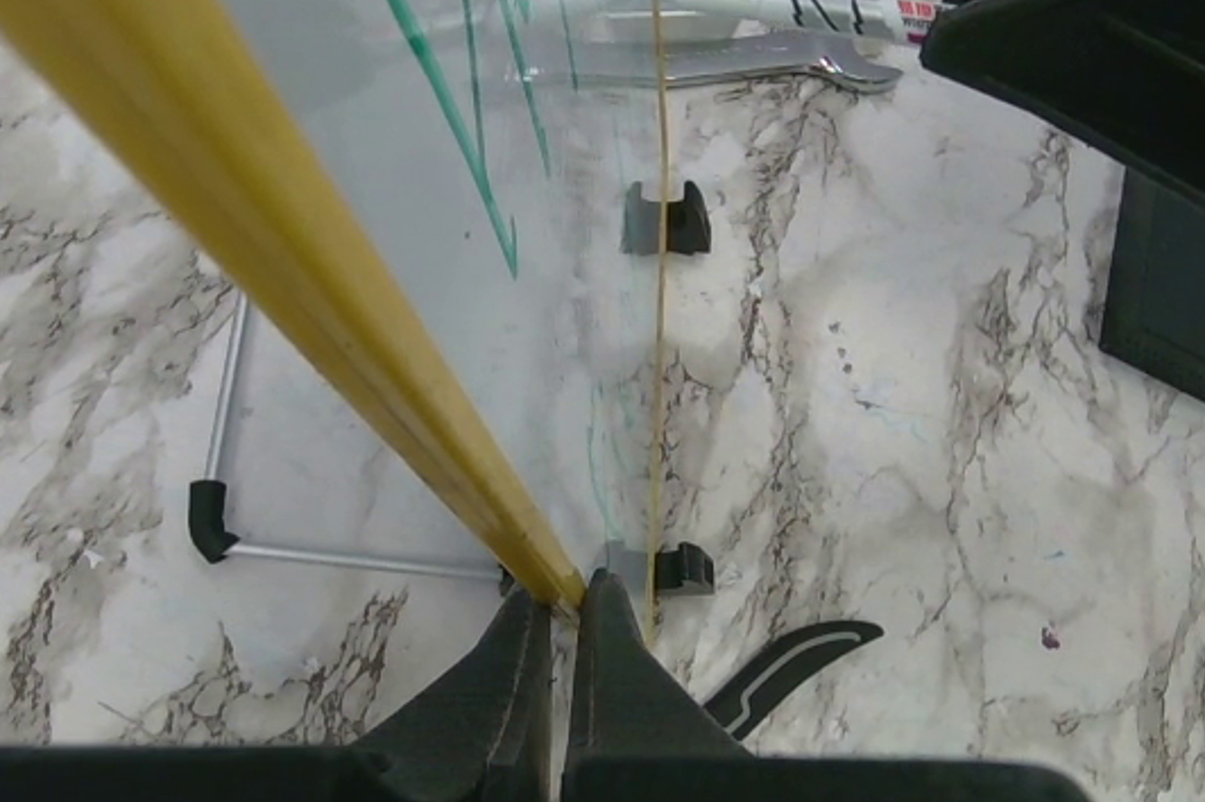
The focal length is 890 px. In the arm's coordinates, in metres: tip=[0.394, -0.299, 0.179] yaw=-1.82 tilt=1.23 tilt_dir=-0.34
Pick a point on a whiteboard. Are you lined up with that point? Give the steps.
Whiteboard: at (420, 48)
Spot straight below the gripper: (478, 701)
Error right in the picture ≈ -0.031 m
Error up in the picture ≈ 0.036 m
Picture right, in the arm's axes = (cos(yaw), sin(yaw)) = (cos(-1.82), sin(-1.82)) = (-0.247, -0.969)
Picture up, in the arm's axes = (-sin(yaw), cos(yaw)) = (0.969, -0.247)
Move = error right · picture right + error up · picture up = -0.031 · (-0.247, -0.969) + 0.036 · (0.969, -0.247) = (0.043, 0.021) m
Goal = tip + move = (0.394, -0.299) + (0.043, 0.021) = (0.437, -0.278) m
Length of the move = √(0.043² + 0.021²) = 0.048 m
Lined up (within 0.02 m)? 0.048 ≥ 0.02, so no
